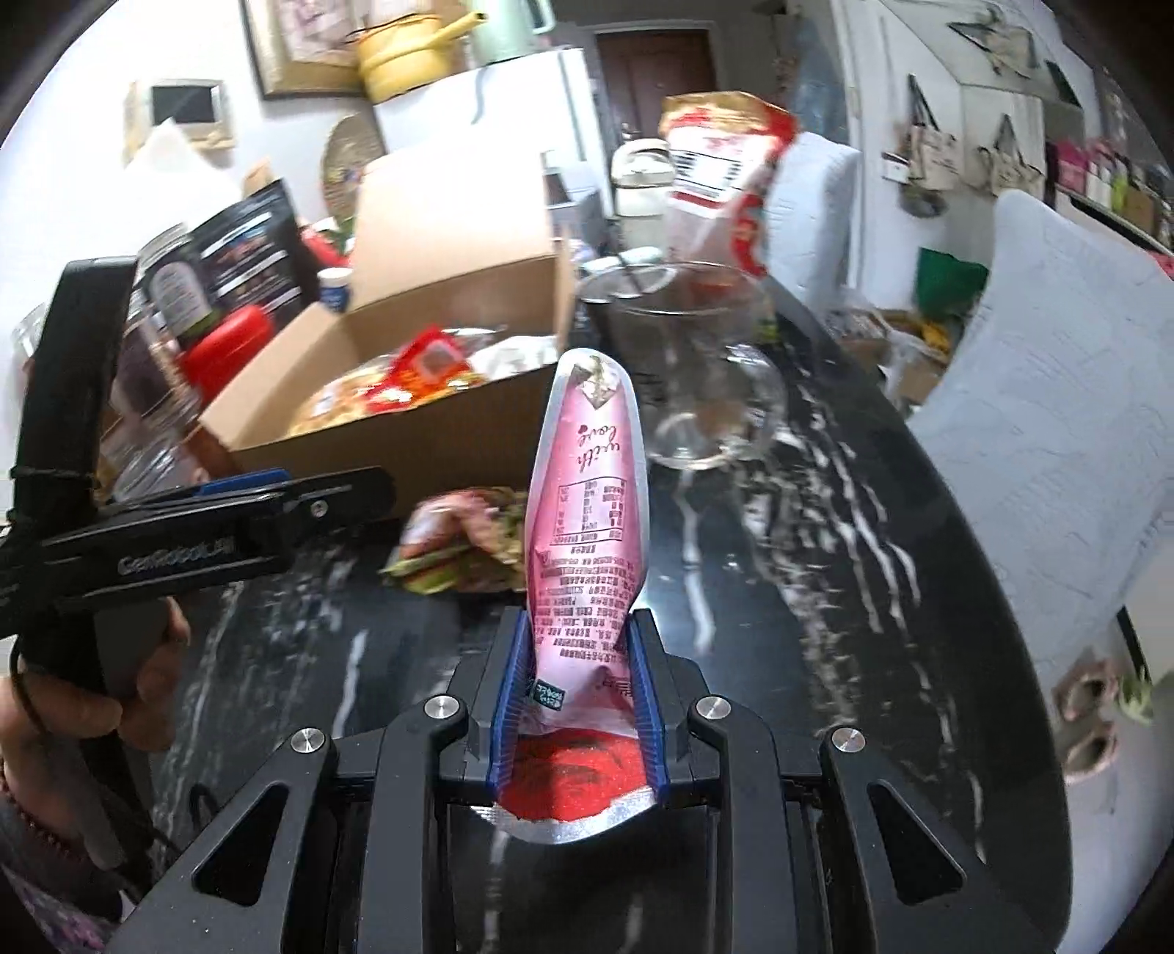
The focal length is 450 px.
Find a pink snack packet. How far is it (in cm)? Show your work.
Location: (585, 551)
Endpoints: (525, 541), (648, 543)
Span in pixels = √((648 - 525)² + (543 - 541)²) = 123 px
True span ≈ 3.4 cm
Distance from the camera = focal length × true span / span in pixels = 450 × 3.4 / 123 = 12.4 cm
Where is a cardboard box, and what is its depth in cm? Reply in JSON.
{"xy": [454, 243], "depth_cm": 39.6}
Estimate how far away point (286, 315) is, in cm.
39.7
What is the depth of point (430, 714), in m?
0.074
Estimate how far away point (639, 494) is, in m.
0.129
